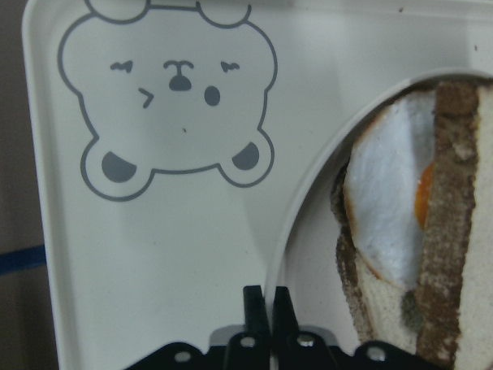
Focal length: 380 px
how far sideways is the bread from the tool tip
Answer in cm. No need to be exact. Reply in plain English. From here, 8 centimetres right.
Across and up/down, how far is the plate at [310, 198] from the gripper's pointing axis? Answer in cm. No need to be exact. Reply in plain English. It's 2 centimetres right and 4 centimetres up.
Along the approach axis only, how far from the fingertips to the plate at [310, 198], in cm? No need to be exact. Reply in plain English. About 3 centimetres along the axis.
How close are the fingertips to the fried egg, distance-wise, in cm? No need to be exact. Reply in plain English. I estimate 7 centimetres.
